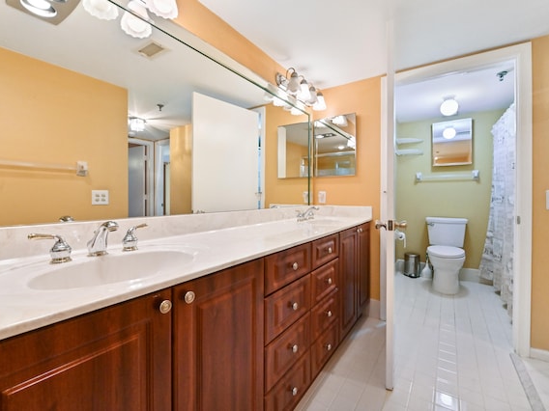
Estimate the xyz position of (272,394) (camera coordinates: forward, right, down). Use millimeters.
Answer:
(1006, -10, 779)

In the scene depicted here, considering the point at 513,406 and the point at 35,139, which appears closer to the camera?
the point at 35,139

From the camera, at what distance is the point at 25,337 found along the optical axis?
43cm

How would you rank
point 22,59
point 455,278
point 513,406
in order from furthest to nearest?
point 455,278, point 513,406, point 22,59

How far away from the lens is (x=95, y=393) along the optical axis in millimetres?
510

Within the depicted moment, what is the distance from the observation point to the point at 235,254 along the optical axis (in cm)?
89

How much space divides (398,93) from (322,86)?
0.81 metres

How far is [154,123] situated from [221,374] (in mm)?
1121

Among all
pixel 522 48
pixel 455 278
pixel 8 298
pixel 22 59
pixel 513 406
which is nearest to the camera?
pixel 8 298

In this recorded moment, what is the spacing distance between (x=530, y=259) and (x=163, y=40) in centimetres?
258

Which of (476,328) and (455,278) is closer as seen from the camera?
(476,328)

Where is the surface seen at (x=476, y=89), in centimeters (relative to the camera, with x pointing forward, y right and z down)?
(235, 196, -113)

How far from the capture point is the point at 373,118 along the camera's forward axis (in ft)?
7.17

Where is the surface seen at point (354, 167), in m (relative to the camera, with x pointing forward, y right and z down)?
(2.26, 0.74, -0.36)

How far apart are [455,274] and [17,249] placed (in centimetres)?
331

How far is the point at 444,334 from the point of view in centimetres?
186

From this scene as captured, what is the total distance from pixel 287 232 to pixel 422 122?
9.37 feet

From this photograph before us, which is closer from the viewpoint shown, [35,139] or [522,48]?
[35,139]

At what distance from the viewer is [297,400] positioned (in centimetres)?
120

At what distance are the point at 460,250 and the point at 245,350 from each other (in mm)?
2796

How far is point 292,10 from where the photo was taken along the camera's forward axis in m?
1.44

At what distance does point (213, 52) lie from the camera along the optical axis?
1.45 meters

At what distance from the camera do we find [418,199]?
3.23 meters
